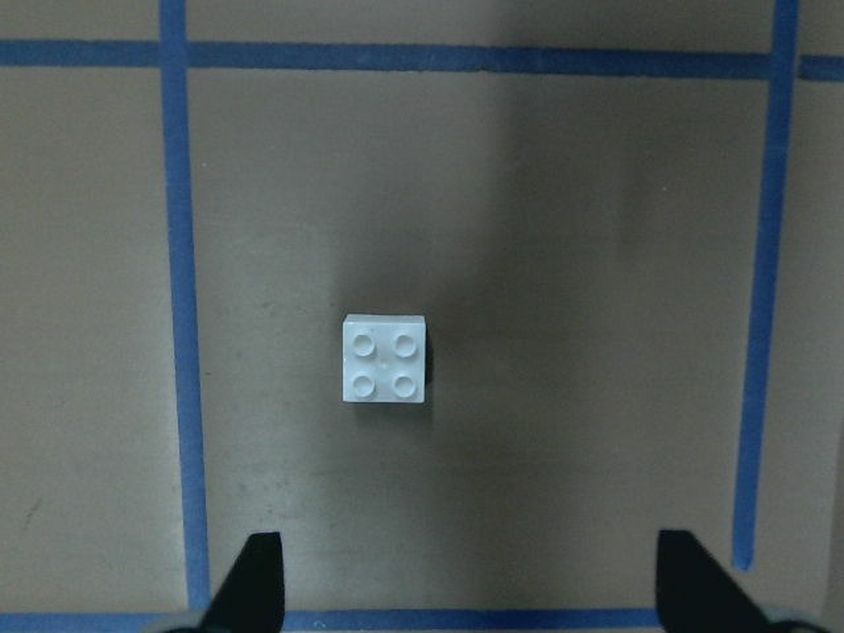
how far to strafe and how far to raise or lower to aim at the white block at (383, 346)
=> Slide 1.2 inches to the left and 1.5 inches up.
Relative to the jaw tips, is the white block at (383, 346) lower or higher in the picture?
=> In the picture, the white block at (383, 346) appears higher than the jaw tips.
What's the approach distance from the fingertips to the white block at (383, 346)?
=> 3.1 inches or so.
